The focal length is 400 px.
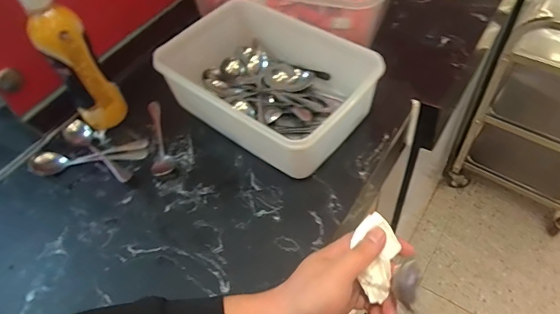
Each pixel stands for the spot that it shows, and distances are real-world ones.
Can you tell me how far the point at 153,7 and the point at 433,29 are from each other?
0.53 metres

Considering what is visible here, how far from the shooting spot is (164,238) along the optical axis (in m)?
0.52

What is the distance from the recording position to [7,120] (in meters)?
0.70

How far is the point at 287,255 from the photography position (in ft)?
1.59

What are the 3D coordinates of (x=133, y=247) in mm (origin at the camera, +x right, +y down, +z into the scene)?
(-183, 114, 507)

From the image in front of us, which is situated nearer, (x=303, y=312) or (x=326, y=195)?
(x=303, y=312)

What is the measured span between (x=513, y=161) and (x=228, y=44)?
165.5 centimetres

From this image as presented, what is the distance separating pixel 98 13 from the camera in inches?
26.72

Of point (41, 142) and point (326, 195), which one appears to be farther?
point (41, 142)

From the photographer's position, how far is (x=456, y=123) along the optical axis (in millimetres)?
1639

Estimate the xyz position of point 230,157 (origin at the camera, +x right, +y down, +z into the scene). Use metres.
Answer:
(-0.072, 0.001, 0.580)

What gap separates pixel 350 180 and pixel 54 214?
404 mm

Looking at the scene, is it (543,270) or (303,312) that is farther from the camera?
(543,270)

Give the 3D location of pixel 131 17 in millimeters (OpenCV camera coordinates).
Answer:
(-280, -263, 763)

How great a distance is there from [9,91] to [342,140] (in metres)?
0.55

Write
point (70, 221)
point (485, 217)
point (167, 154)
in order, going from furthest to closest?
point (485, 217) > point (167, 154) > point (70, 221)

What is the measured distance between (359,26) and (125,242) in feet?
1.55

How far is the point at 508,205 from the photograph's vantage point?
1.84m

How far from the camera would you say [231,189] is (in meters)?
0.55

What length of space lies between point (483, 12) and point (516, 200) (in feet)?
4.57

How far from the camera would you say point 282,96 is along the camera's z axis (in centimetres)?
62.7

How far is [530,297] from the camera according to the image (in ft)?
5.14

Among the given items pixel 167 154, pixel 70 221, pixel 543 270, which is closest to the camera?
pixel 70 221
